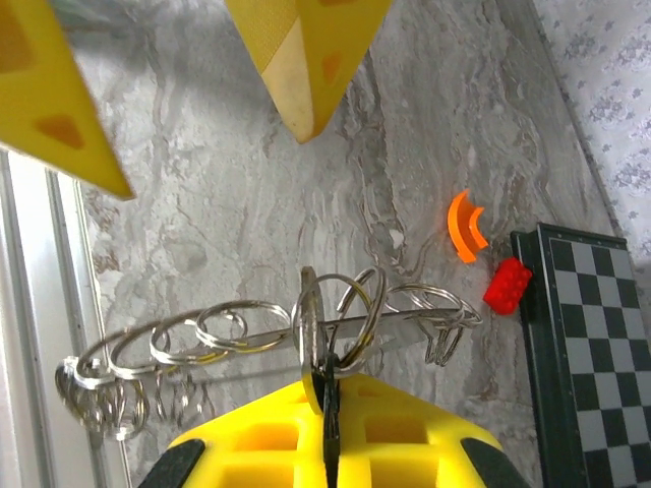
- How much distance separates the camera from the surface at (101,292)?
- 30.7 cm
- whats closer to the camera the tiny dark key at (326,374) or the surface at (626,65)
- The tiny dark key at (326,374)
- Find out if the surface at (413,435) is farther than 10 cm from the camera
Return a boolean.
- False
